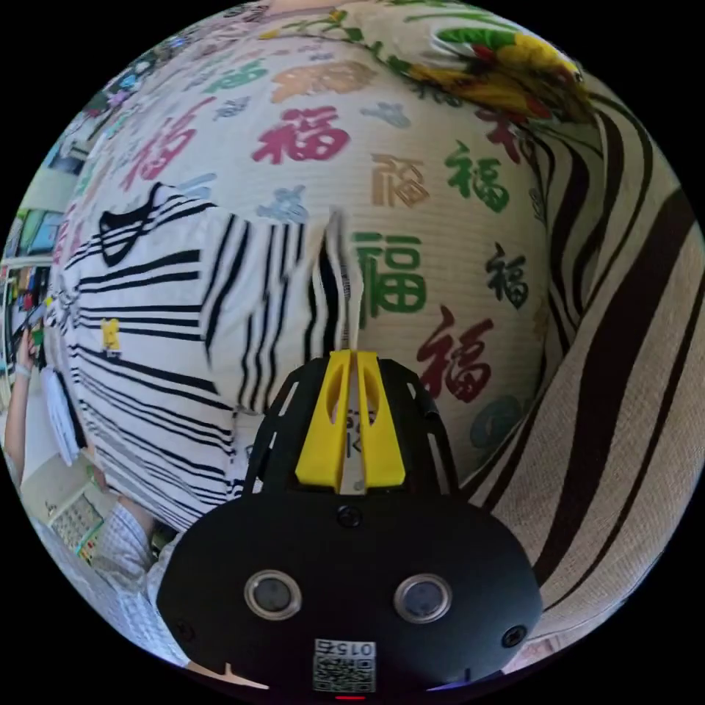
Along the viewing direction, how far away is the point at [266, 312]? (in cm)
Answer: 17 cm.
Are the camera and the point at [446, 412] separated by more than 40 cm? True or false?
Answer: False.
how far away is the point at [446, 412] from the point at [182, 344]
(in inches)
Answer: 11 in.
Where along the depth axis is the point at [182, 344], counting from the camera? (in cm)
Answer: 17 cm.
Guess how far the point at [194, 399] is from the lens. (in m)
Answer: 0.18 m.
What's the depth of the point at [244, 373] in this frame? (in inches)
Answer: 7 in.
